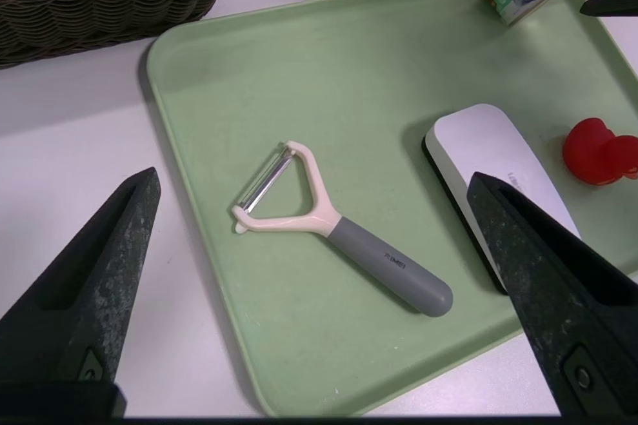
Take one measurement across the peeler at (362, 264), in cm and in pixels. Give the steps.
True span ≈ 13.4 cm
Edge pixels: (257, 178), (425, 315)
Apparent span = sqrt((425 - 257)^2 + (315 - 178)^2) = 217 px
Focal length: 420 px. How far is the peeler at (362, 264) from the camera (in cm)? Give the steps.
Distance from the camera = focal length * true span / apparent span = 420 * 13.4 / 217 = 25.9 cm
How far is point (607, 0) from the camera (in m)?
0.281
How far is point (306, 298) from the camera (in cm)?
25.2
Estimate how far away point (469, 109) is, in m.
0.288
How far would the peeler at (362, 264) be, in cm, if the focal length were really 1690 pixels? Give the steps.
Distance from the camera = focal length * true span / apparent span = 1690 * 13.4 / 217 = 104.4 cm
